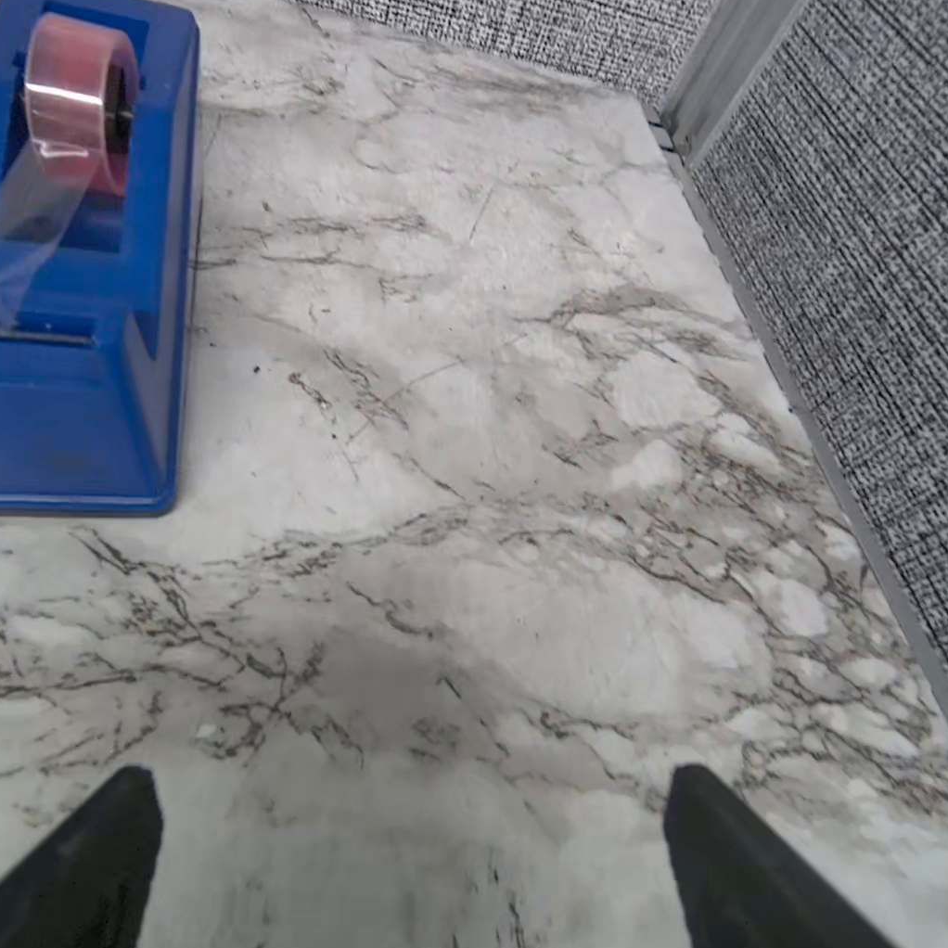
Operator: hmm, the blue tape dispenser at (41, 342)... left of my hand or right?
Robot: left
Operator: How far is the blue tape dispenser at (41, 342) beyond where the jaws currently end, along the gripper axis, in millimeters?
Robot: 67 mm
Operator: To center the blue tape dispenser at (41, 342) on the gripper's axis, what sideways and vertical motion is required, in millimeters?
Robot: left 82 mm / up 48 mm
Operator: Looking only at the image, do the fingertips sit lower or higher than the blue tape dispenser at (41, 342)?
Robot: lower
